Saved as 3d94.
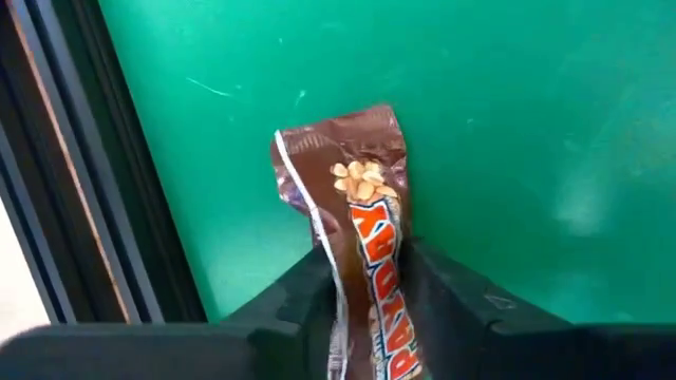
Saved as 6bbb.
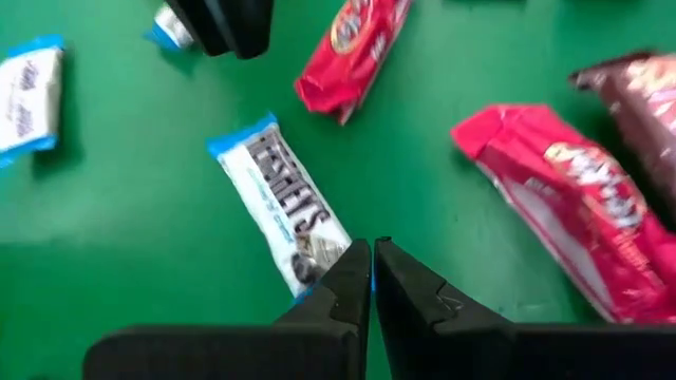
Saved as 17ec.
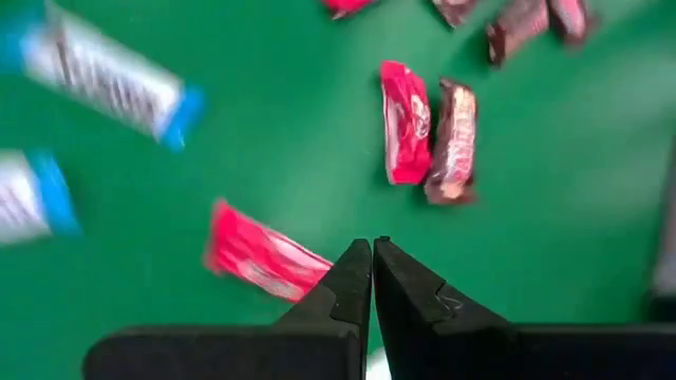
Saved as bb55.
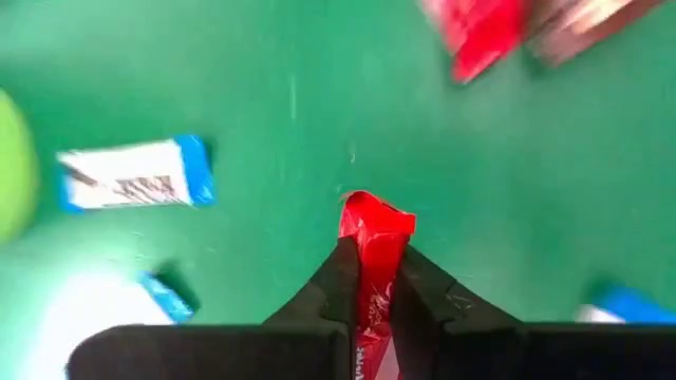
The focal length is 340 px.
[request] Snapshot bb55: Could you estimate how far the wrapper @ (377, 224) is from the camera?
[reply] Its depth is about 0.091 meters.
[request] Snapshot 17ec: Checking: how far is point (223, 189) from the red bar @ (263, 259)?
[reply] The distance is about 0.048 meters.
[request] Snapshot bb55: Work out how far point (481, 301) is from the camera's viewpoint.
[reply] I'd estimate 0.066 meters.
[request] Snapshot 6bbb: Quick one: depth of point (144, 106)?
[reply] Estimated at 0.183 meters.
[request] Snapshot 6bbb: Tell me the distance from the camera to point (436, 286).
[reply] Somewhere near 0.073 meters.
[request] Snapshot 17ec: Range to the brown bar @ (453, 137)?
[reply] Approximately 0.235 meters.
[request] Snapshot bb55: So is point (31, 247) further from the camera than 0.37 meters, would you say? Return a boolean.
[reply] False
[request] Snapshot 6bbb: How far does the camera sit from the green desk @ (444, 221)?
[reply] It's 0.125 meters away.
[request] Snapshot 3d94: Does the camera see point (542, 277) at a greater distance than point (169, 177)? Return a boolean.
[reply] False
